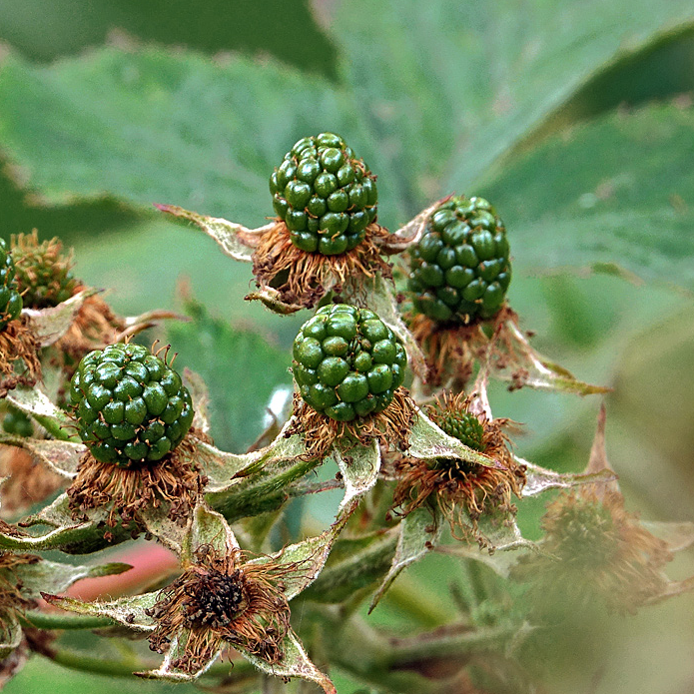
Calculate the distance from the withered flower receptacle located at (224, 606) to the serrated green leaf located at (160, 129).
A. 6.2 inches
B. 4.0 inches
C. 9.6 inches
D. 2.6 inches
B
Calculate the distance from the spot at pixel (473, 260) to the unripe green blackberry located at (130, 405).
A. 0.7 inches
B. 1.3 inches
B
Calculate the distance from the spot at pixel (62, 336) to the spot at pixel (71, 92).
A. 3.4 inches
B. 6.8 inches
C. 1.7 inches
A
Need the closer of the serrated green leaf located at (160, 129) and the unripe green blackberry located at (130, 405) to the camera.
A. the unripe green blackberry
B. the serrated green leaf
A
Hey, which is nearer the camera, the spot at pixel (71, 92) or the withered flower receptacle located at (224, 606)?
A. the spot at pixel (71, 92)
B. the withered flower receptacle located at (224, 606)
B
